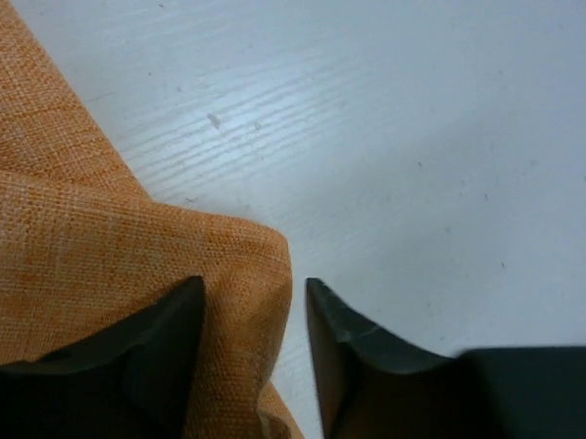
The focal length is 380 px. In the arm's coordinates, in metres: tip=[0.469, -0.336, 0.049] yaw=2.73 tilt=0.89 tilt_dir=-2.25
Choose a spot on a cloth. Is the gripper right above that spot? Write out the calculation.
Cloth: at (69, 249)
Where the gripper would land: (259, 282)
Offset right in the picture ≈ -0.065 m
Offset up in the picture ≈ 0.015 m
Picture right, in the arm's axes = (cos(yaw), sin(yaw)) = (cos(2.73), sin(2.73)) = (-0.916, 0.400)
Picture up, in the arm's axes = (-sin(yaw), cos(yaw)) = (-0.400, -0.916)
Move = offset right × picture right + offset up × picture up = -0.065 × (-0.916, 0.400) + 0.015 × (-0.400, -0.916) = (0.054, -0.040) m
Goal = tip + move = (0.469, -0.336) + (0.054, -0.040) = (0.523, -0.376) m
Distance to move = √(0.054² + (-0.040)²) = 0.067 m
Lined up (within 0.02 m)? 0.067 ≥ 0.02, so no
